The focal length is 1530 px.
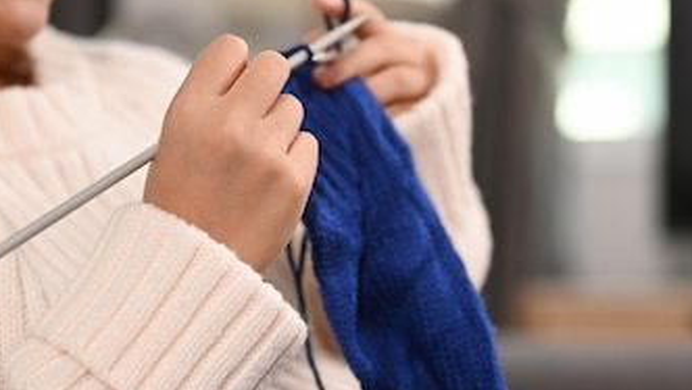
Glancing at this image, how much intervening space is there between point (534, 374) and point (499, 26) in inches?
64.1

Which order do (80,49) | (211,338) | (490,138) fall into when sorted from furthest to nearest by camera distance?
(490,138)
(80,49)
(211,338)

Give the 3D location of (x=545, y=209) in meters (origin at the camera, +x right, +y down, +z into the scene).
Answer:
(0.42, 0.03, 3.20)

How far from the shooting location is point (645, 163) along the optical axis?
3238mm

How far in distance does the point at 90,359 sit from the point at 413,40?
1.50 ft

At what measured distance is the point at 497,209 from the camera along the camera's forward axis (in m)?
2.85

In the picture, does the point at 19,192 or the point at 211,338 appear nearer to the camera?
the point at 211,338

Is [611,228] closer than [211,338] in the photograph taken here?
No

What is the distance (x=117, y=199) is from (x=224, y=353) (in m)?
0.31

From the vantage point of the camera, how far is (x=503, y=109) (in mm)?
2870

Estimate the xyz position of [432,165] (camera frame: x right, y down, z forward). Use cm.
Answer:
(6, -2, 115)

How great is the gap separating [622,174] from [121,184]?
2288mm

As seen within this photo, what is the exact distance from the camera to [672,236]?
3.02 m

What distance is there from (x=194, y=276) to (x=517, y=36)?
217cm

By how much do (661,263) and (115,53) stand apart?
2124mm

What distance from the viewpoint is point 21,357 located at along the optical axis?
80 cm

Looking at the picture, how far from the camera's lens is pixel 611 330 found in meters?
2.64

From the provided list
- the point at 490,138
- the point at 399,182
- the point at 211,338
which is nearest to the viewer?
the point at 211,338

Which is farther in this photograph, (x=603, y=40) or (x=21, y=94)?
(x=603, y=40)

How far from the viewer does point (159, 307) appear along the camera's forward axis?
2.59ft

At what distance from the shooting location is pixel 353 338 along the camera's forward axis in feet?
3.12

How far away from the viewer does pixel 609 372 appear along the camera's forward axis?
1.37 metres

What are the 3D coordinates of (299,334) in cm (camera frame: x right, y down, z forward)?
(-3, 7, 82)
